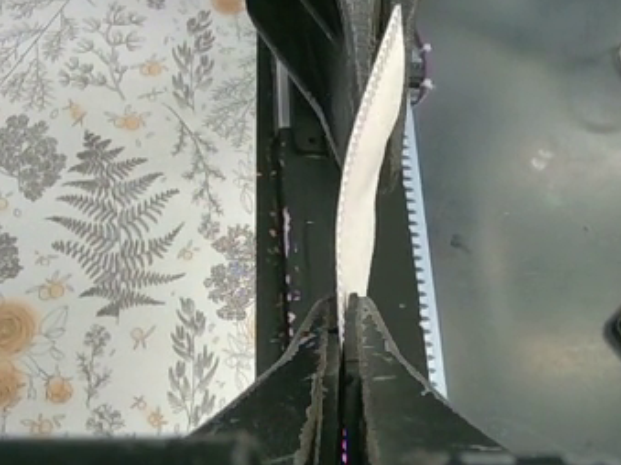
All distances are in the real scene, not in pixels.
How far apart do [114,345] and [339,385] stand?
1.507ft

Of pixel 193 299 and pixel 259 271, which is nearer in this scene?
pixel 193 299

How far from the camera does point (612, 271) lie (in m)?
0.664

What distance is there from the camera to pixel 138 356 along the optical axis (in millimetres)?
534

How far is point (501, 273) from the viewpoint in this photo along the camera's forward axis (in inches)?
24.92

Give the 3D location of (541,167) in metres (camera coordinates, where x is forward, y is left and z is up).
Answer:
(0.690, -0.226, 0.064)

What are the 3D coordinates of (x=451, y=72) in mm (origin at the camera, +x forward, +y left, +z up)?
(711, -142, 161)

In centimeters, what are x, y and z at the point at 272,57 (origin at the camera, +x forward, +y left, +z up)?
(67.6, 3.5, 16.4)

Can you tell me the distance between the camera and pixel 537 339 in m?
0.616

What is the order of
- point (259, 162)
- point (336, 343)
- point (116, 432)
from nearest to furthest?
point (336, 343)
point (116, 432)
point (259, 162)

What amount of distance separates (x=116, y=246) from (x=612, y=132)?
20.08 inches

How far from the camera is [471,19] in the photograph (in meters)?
0.746

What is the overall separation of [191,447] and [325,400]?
6.1 centimetres

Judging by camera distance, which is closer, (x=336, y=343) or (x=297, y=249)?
(x=336, y=343)

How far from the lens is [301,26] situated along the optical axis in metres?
0.214

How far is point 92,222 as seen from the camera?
56.5 centimetres

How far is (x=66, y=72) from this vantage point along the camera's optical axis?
2.000ft

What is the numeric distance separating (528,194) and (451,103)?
0.381ft

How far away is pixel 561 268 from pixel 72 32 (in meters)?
0.483

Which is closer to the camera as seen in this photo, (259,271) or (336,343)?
(336,343)

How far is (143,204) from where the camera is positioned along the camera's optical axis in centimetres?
58.0

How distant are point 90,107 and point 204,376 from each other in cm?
24.3

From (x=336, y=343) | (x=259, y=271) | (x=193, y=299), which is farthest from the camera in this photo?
(x=259, y=271)
